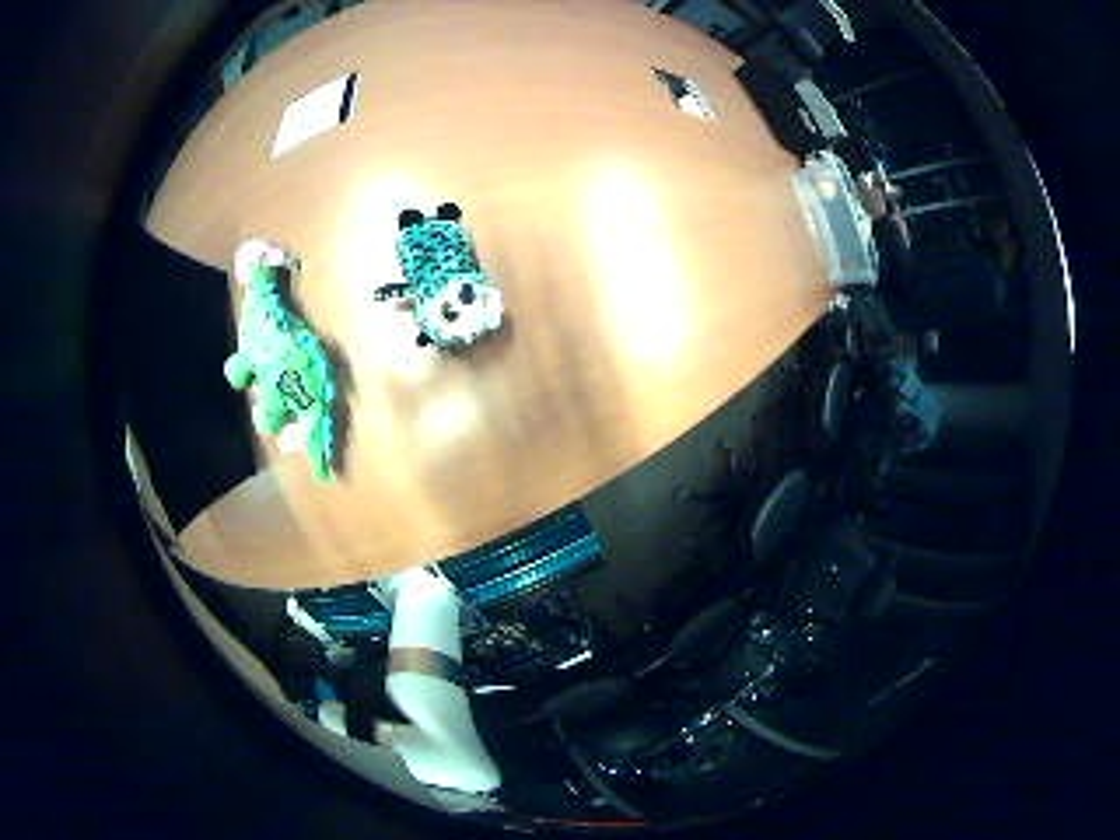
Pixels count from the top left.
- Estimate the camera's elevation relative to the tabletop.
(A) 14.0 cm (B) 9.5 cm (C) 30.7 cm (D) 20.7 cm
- C
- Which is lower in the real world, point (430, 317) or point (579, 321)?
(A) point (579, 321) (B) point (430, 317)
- A
